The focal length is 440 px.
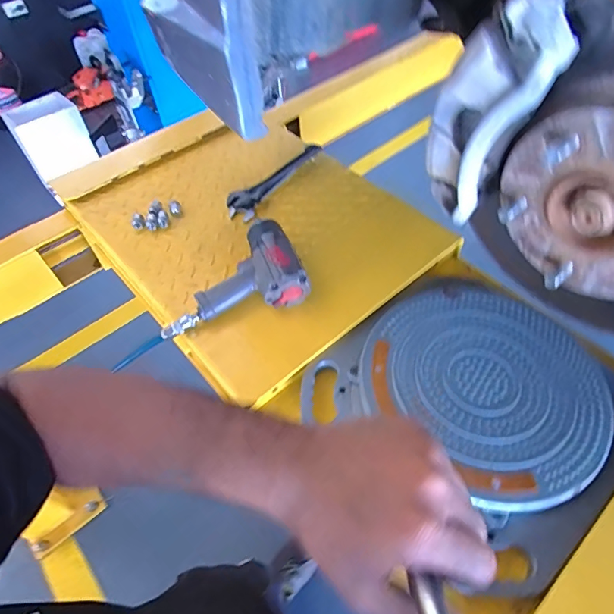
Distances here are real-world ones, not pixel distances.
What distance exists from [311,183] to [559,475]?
674 millimetres

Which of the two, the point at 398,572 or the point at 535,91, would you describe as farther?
the point at 535,91

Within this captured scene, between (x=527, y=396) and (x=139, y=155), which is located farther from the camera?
(x=139, y=155)

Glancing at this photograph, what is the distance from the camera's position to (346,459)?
9.55 inches

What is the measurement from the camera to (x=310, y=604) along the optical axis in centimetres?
122.5

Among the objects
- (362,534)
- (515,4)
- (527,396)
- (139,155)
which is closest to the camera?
(362,534)

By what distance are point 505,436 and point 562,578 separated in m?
0.160

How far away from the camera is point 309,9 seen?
54.3 cm

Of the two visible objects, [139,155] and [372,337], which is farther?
[139,155]

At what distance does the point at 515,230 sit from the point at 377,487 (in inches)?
10.97

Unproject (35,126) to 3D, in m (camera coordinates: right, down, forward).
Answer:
(-1.426, -0.945, 2.311)

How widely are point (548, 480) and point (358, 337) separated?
0.309 metres

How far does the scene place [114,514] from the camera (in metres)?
1.455

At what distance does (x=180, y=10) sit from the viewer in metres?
0.615

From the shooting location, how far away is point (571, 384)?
61.2 cm

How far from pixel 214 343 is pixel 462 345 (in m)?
0.381

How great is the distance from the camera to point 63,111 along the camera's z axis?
228.7cm

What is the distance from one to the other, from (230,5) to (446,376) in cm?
51.6

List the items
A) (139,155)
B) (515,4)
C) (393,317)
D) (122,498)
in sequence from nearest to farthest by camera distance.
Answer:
(515,4) → (393,317) → (139,155) → (122,498)

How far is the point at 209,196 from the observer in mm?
903

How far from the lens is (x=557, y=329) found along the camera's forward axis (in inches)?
26.38

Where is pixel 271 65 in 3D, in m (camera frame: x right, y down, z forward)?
(-0.046, -0.317, 0.578)

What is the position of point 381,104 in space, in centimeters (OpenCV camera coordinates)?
(23.5, -63.9, 138.9)
